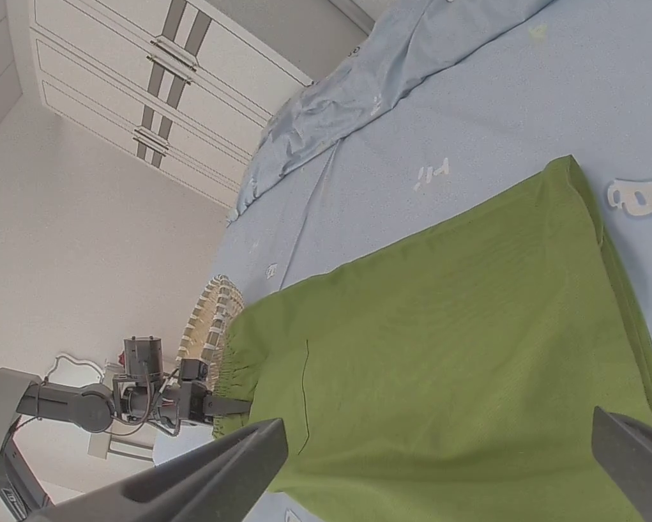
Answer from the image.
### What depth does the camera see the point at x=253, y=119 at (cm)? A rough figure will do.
The camera is 159 cm from the point at x=253, y=119.

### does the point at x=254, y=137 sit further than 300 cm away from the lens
No.

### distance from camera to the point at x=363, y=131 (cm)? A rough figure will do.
I'd estimate 59 cm.

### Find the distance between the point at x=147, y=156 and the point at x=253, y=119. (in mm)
Looks like 1125 mm.

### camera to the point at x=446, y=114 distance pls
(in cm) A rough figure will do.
38 cm.

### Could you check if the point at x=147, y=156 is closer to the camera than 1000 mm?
No.

